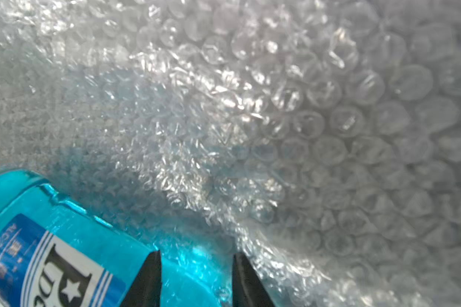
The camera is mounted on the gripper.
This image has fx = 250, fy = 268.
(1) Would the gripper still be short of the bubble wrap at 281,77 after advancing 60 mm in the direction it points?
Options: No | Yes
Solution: No
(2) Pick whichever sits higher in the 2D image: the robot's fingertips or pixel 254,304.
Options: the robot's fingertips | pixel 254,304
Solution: the robot's fingertips
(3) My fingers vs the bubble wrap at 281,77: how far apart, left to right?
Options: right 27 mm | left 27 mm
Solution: right 27 mm
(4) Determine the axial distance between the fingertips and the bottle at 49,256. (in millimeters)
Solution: 7 mm
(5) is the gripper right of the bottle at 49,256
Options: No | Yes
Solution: Yes
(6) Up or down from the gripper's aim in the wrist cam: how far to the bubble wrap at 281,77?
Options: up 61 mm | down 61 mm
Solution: up 61 mm
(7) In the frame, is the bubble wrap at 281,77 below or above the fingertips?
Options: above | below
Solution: above
